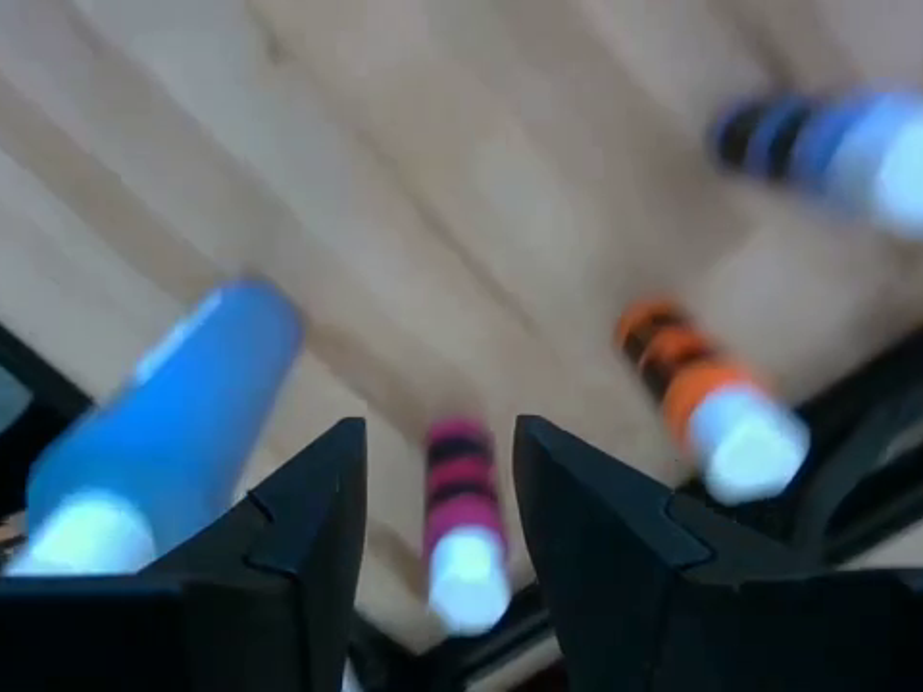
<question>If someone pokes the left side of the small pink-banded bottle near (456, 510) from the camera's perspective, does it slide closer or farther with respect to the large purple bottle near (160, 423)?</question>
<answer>farther</answer>
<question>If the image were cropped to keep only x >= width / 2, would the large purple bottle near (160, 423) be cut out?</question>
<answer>yes</answer>
